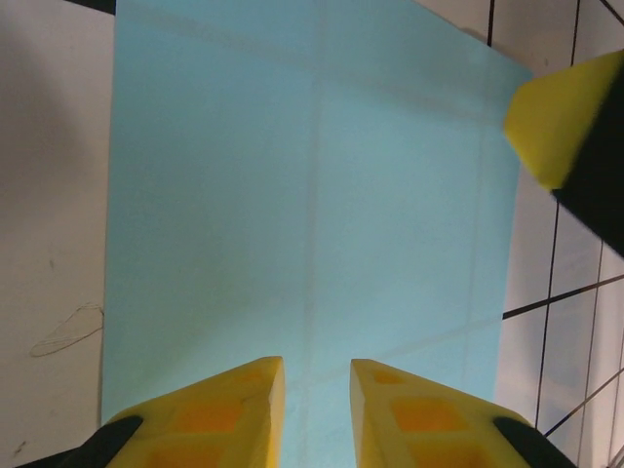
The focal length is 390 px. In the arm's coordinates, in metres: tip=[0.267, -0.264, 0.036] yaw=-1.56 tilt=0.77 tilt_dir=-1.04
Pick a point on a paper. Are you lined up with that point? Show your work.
Paper: pixel (312, 195)
Where the gripper would land if lowered vertically: (257, 344)
Error right in the image: about 0.020 m
Error up in the image: about 0.044 m
Image right, in the arm's axes = (cos(yaw), sin(yaw)) = (cos(-1.56), sin(-1.56)) = (0.011, -1.000)
Image up, in the arm's axes = (-sin(yaw), cos(yaw)) = (1.000, 0.011)
Move = error right * image right + error up * image up = 0.020 * (0.011, -1.000) + 0.044 * (1.000, 0.011) = (0.044, -0.020) m
Target = tip + move = (0.267, -0.264) + (0.044, -0.020) = (0.311, -0.284) m
Distance to move = sqrt(0.044^2 + (-0.020)^2) = 0.048 m
Lined up (within 0.02 m)? 0.048 >= 0.02, so no
